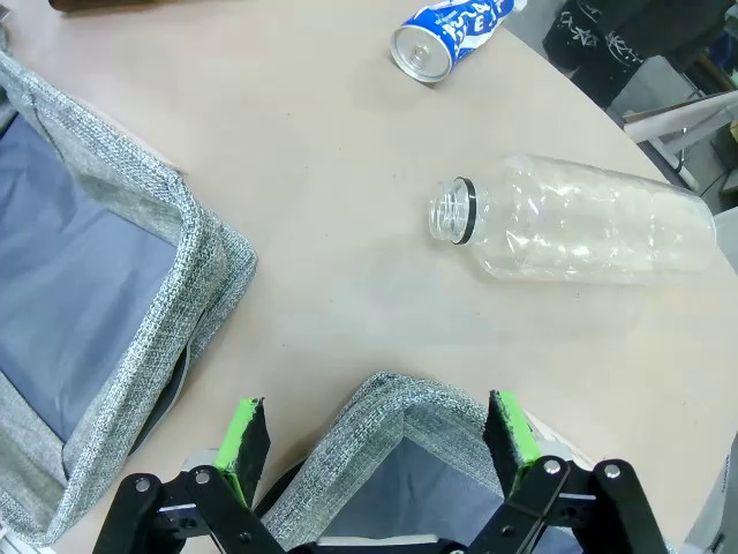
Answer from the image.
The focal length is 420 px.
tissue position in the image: not in this picture
